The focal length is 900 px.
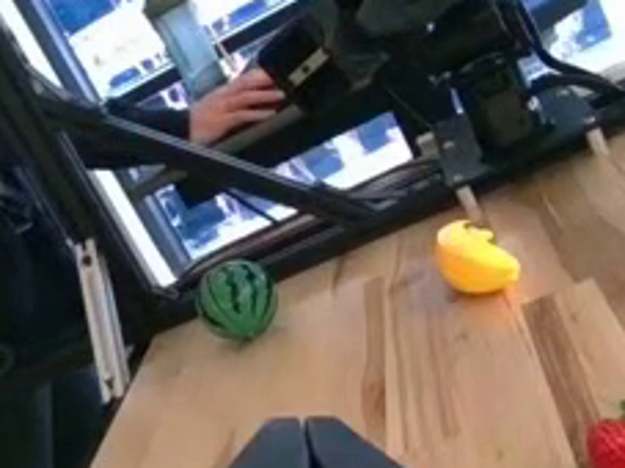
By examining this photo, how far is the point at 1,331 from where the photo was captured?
875mm

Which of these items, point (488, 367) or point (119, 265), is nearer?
point (488, 367)

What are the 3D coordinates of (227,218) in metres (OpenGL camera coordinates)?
(-0.084, 0.014, -0.862)

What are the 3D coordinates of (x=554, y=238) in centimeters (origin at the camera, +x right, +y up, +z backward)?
(15.8, -0.4, -61.4)

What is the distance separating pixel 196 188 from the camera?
81.0cm

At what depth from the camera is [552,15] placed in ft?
2.389

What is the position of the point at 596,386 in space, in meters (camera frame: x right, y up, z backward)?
(0.134, -0.074, -0.439)

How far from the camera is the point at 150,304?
31.50 inches

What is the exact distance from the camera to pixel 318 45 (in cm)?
62.3

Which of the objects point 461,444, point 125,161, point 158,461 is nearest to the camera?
point 461,444

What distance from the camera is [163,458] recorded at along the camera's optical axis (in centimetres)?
56.8

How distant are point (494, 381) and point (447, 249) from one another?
12.9 cm

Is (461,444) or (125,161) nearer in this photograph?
(461,444)

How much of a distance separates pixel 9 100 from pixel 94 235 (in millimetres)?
133

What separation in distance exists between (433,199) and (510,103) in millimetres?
96

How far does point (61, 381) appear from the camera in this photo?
3.008 ft

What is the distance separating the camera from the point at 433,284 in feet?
2.067

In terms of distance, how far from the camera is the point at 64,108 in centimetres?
73.3

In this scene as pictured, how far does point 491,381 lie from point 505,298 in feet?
0.298

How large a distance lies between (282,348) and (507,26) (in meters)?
0.299

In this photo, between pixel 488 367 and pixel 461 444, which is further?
pixel 488 367

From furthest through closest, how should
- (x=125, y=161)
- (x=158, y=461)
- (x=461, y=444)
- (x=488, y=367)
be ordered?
1. (x=125, y=161)
2. (x=158, y=461)
3. (x=488, y=367)
4. (x=461, y=444)

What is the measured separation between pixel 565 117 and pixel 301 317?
0.264m
